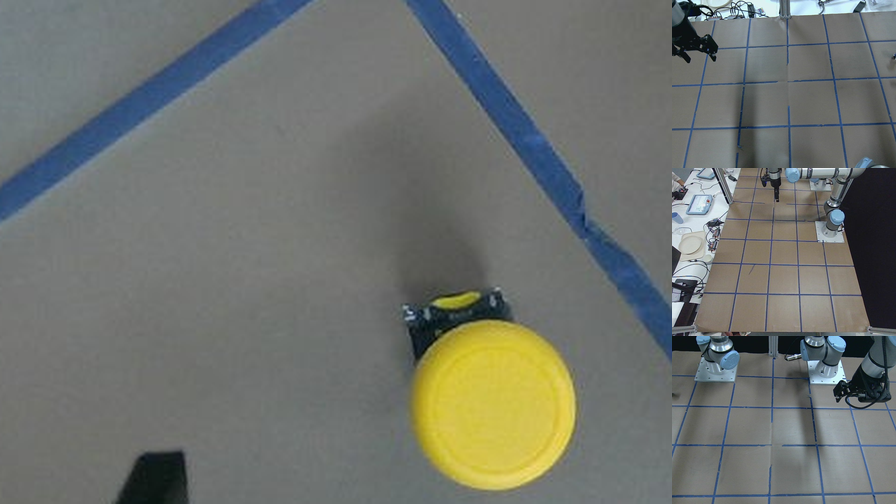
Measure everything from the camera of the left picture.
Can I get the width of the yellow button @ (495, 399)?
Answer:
45mm
